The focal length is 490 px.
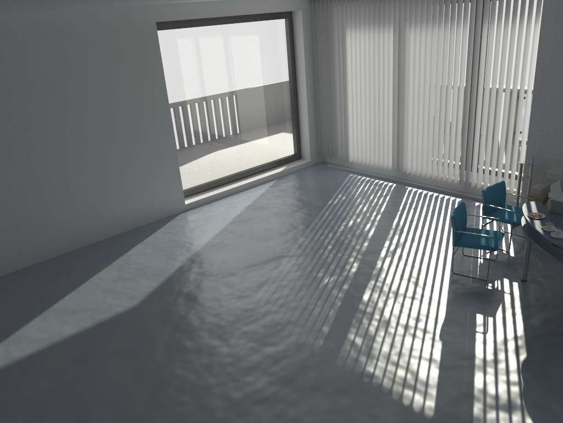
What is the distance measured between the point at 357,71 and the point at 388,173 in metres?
1.93

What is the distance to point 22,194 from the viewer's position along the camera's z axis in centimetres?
644

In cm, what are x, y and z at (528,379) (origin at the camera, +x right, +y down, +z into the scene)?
(204, 138, 403)

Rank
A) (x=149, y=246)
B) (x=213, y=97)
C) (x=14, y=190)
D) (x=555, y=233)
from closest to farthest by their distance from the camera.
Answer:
1. (x=555, y=233)
2. (x=14, y=190)
3. (x=149, y=246)
4. (x=213, y=97)

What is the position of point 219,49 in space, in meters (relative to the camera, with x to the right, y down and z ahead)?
(-1.06, -2.76, 8.33)

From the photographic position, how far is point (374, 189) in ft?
27.7

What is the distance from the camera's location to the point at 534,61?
6.58 m

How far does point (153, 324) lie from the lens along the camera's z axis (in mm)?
5171

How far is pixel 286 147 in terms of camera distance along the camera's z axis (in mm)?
9916

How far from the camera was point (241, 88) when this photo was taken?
881 cm

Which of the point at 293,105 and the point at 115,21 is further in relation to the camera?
the point at 293,105

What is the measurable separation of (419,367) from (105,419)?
2.68 m

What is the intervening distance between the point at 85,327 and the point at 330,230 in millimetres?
3477

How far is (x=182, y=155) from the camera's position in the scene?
8.32 meters

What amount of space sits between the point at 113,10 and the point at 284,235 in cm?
389

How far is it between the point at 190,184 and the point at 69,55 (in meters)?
2.91

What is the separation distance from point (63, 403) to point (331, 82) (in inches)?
278

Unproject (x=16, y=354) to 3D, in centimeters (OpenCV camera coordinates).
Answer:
(-265, 143, 487)

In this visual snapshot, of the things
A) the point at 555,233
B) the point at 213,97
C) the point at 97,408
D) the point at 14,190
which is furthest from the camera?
the point at 213,97

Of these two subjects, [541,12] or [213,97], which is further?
[213,97]

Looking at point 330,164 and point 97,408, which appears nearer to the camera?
point 97,408

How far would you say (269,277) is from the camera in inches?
233

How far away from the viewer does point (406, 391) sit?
158 inches
